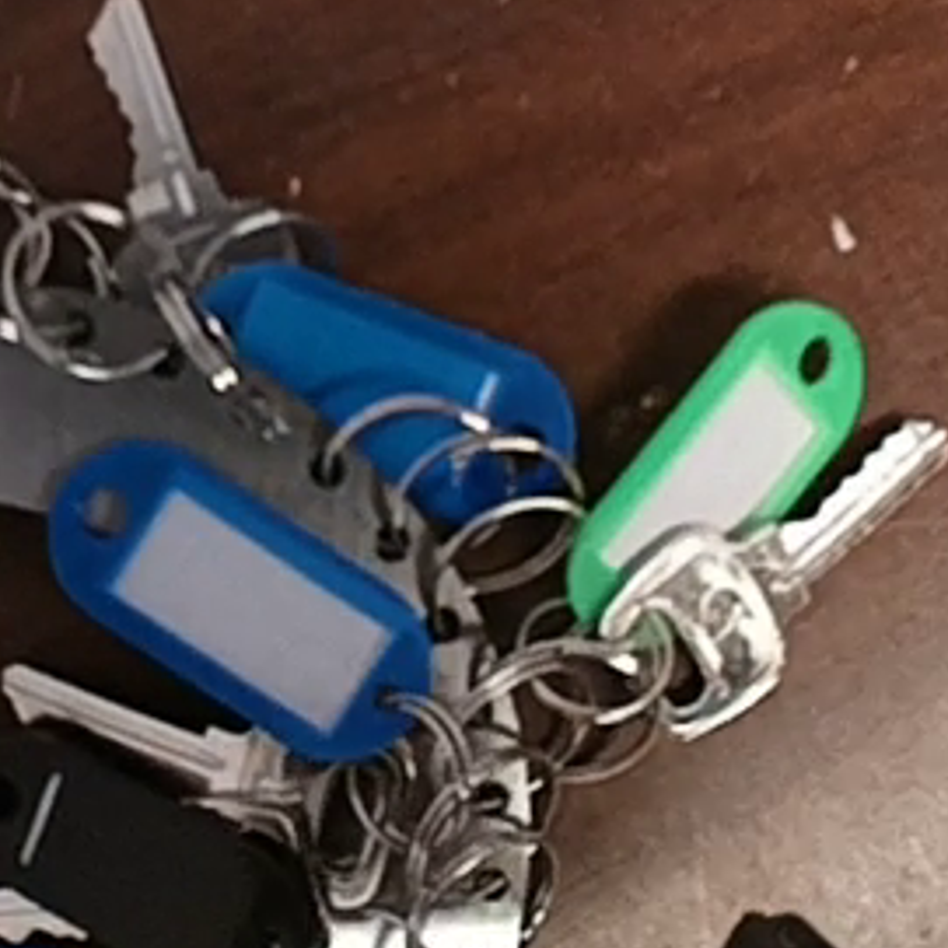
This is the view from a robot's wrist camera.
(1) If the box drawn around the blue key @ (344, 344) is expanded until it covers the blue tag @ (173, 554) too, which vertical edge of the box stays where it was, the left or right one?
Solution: Right.
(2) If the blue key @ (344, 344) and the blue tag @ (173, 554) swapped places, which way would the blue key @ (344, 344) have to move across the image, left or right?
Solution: Left.
